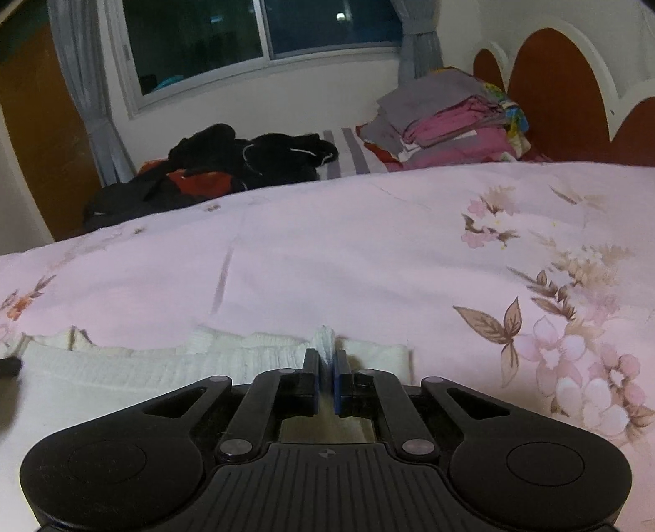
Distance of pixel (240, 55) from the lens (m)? 1.426 m
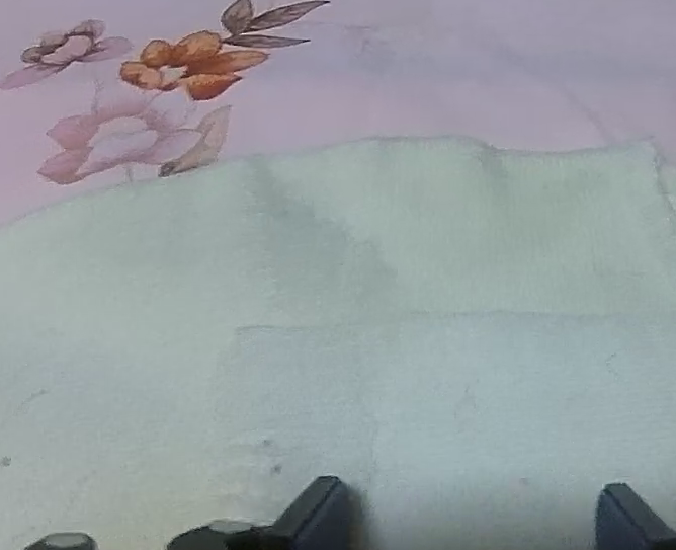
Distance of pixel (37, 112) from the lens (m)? 0.281 m
